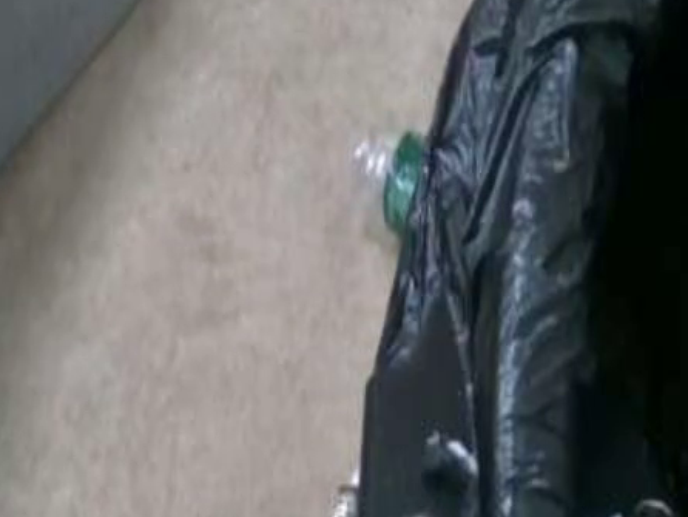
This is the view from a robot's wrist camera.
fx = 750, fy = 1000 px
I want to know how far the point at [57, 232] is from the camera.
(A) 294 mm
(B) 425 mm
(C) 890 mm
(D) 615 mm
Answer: (D)
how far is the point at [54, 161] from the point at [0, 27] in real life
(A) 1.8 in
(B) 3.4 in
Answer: (B)
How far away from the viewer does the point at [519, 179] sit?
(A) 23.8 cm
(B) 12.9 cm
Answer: (B)
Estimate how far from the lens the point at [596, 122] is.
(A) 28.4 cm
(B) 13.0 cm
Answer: (B)
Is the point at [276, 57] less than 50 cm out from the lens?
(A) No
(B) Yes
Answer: (A)
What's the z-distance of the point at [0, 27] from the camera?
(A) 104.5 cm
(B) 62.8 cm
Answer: (B)
